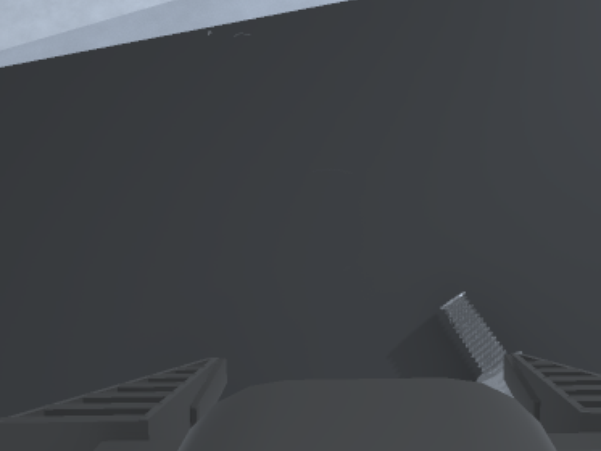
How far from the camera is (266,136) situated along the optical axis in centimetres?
20.3

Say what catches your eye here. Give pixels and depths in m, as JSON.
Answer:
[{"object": "bolt", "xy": [479, 342], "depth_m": 0.152}]

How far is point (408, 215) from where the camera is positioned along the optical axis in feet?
0.602

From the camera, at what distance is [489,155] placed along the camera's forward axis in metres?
0.187

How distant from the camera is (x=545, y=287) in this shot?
16.7cm

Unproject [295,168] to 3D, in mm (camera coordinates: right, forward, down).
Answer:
(-1, 197, -27)

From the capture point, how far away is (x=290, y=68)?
0.214 m

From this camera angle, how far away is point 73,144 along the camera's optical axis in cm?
21.3

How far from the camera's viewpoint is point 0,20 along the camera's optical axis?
1.300m

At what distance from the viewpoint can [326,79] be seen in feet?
0.688
